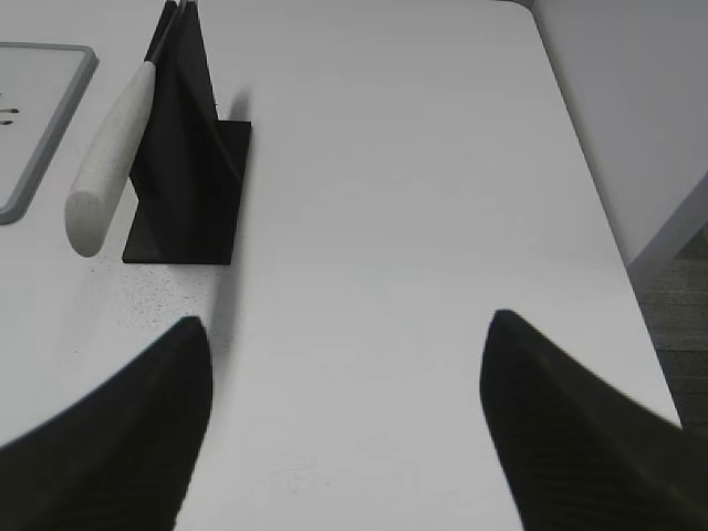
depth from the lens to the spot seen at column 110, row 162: 269 mm.
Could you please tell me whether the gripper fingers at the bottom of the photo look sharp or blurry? Blurry
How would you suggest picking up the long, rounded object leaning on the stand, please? Grip it gently around its middle
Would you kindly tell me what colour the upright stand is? The upright stand is black.
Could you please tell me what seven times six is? Forty-two
